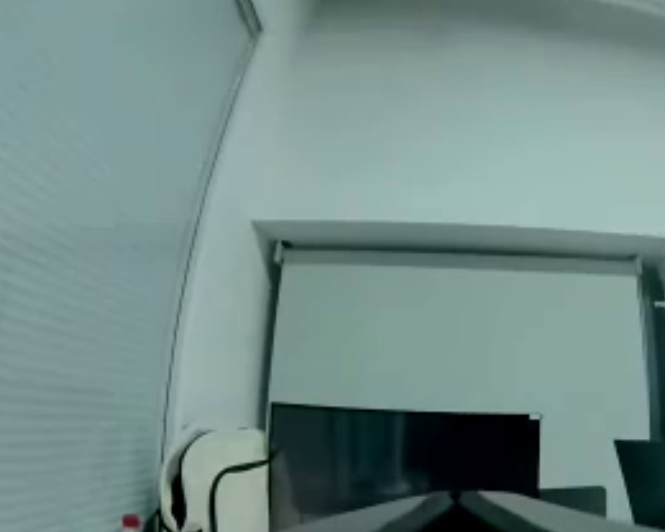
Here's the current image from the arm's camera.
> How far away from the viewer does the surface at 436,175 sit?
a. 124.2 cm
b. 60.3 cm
a
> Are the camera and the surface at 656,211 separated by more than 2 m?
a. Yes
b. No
b
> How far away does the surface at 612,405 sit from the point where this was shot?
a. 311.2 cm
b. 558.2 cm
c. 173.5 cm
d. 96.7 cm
d
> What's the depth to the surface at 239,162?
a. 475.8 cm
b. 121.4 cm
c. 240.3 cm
b
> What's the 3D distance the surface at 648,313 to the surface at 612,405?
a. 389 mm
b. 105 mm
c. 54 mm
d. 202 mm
a
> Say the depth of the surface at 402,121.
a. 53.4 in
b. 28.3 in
a
